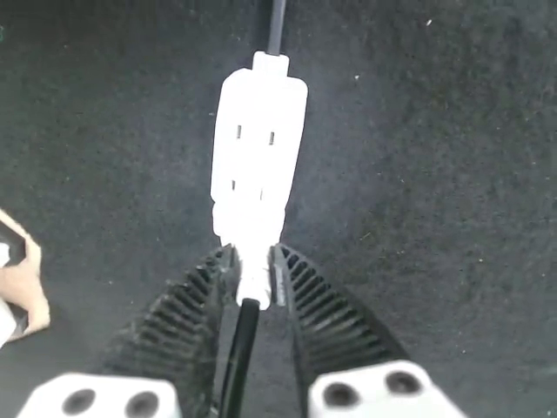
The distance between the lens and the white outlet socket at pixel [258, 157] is 5.3 in.
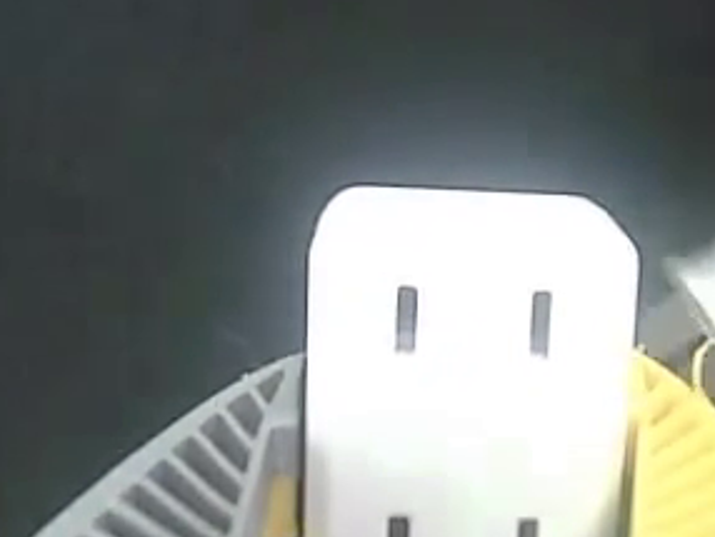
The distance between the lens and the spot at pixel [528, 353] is 4.5 in.
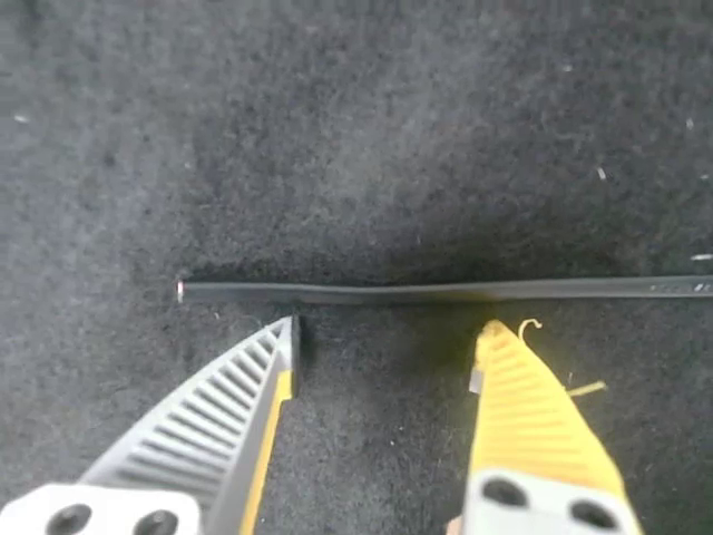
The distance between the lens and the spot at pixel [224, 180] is 5.2 in.
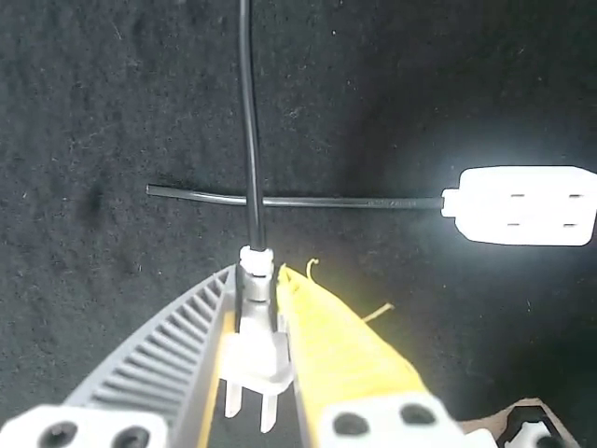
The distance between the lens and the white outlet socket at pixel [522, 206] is 7.2 in.
